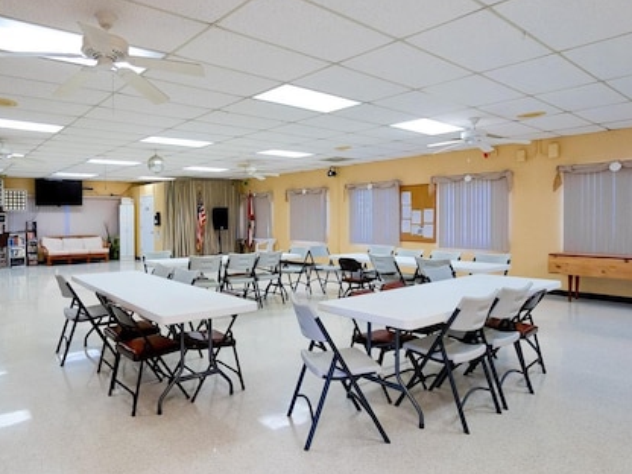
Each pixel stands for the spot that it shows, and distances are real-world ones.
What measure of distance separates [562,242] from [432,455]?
597 cm

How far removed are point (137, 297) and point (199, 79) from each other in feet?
6.42

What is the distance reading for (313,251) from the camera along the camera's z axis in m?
8.43

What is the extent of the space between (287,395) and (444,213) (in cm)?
640

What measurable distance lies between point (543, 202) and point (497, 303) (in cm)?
516

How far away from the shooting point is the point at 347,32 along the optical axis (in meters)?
2.97

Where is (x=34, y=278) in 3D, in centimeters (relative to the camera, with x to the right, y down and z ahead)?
(-611, 91, 879)

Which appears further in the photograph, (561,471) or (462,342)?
(462,342)

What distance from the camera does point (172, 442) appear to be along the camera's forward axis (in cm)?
250

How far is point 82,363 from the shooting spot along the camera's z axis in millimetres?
3703

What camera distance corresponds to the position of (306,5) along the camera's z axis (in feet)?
8.40

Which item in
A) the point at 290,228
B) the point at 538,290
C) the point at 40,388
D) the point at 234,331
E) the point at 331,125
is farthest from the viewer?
the point at 290,228

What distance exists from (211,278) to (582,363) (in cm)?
440

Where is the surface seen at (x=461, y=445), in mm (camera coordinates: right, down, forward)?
(808, 1192, 2660)

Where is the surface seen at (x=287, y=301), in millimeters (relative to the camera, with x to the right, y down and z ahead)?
(-463, 990, 6766)

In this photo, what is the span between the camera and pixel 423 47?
332cm

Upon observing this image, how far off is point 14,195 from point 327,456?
1190cm

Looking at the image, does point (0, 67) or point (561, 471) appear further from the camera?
point (0, 67)

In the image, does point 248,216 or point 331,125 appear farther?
point 248,216

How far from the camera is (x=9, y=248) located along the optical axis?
422 inches

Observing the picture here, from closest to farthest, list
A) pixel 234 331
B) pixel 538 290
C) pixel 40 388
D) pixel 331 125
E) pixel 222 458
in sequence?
pixel 222 458, pixel 40 388, pixel 538 290, pixel 234 331, pixel 331 125

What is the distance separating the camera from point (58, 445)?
237cm

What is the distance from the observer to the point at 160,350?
2939mm
